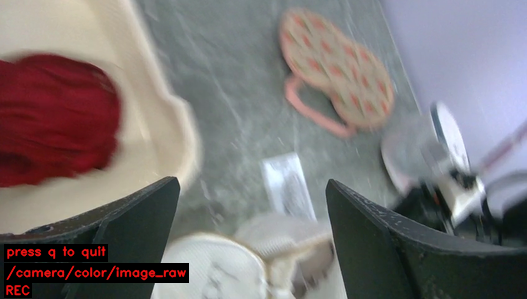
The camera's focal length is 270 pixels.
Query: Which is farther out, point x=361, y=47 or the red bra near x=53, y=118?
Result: point x=361, y=47
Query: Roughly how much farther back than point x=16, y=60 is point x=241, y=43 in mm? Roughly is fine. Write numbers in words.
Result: one hundred ninety-five millimetres
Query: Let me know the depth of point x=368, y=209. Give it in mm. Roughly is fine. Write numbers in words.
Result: ninety-seven millimetres
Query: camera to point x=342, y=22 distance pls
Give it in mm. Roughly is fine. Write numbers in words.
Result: six hundred forty-three millimetres
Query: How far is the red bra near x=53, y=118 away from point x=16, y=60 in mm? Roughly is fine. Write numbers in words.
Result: seventy-eight millimetres
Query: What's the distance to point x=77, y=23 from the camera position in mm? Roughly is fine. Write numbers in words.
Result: three hundred ninety millimetres
